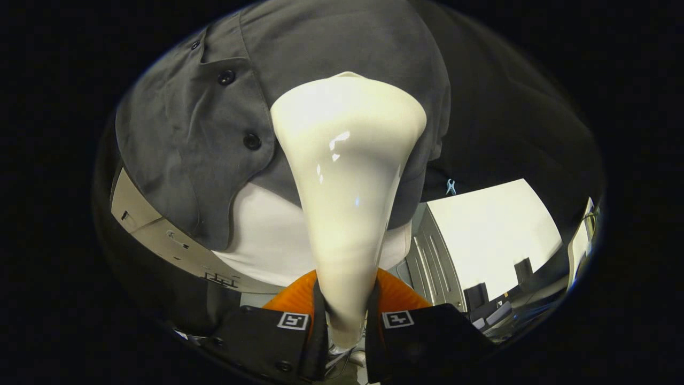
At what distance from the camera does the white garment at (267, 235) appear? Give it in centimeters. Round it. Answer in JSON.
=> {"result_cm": 19}
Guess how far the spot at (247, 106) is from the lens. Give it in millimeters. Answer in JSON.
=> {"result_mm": 97}
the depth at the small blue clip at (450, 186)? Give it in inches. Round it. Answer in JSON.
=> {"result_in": 45}
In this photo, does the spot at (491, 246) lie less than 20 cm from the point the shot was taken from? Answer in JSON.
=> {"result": false}
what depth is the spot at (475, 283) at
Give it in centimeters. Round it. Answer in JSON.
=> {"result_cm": 33}
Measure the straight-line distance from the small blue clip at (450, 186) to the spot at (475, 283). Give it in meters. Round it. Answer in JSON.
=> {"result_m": 0.98}
